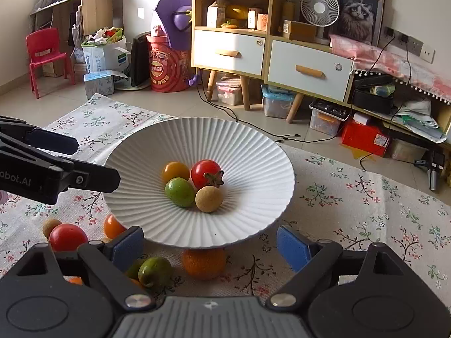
Is the breadth of the tan fruit near [209, 197] smaller than 0.01 meters?
=> nope
What's the depth to the white fan near [319, 7]? No need to be exact.
=> around 0.83 meters
Given the plate and the orange tomato near [113, 228], return the one farther from the camera.
=> the plate
Please report the distance between the lens and the tan fruit near [209, 197]. No need to be exact.
=> around 0.24 meters
